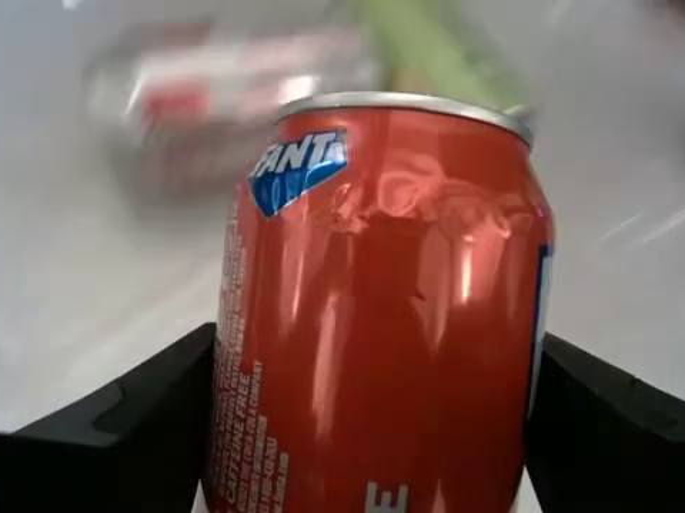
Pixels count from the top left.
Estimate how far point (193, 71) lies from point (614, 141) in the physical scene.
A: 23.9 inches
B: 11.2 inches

B

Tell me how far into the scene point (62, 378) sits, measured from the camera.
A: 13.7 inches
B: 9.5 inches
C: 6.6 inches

C

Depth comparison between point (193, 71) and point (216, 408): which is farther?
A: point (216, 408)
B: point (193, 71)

B

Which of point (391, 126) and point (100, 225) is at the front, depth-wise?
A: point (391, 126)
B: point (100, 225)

A

